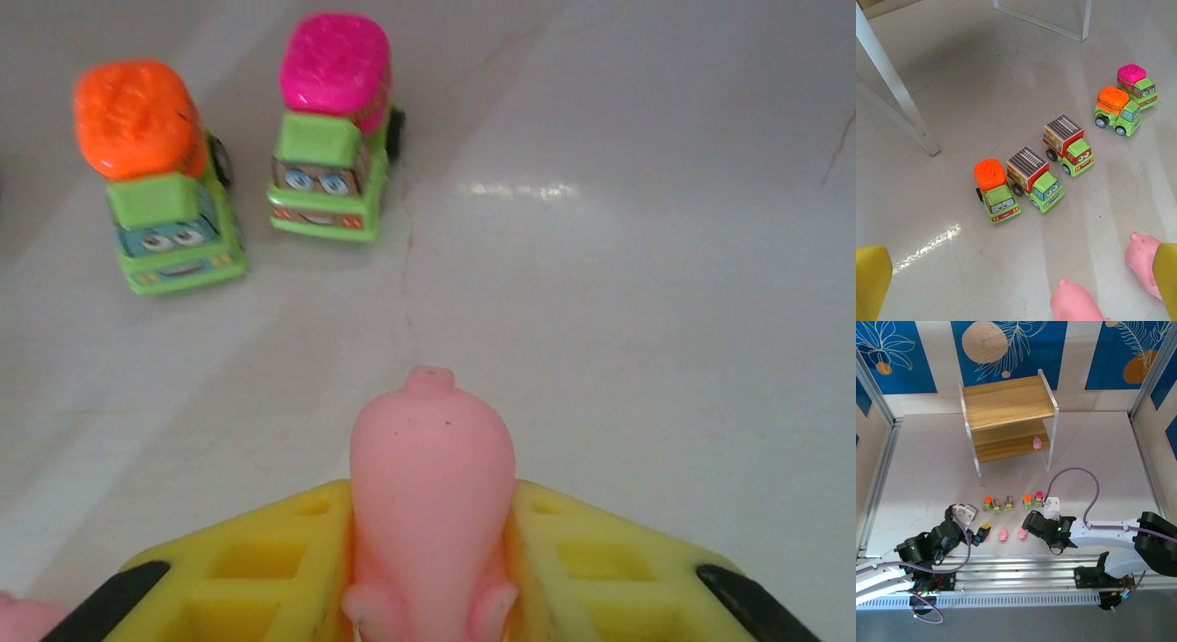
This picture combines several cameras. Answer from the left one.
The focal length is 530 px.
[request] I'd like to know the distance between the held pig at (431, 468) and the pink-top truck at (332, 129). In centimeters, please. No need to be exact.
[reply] 8 cm
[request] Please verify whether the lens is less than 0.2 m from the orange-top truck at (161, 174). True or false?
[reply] true
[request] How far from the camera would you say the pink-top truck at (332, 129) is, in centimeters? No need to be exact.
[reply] 12 cm
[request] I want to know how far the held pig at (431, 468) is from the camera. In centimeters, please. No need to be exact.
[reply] 8 cm
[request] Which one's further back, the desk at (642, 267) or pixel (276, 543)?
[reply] the desk at (642, 267)
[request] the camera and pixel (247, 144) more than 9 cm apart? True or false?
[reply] true
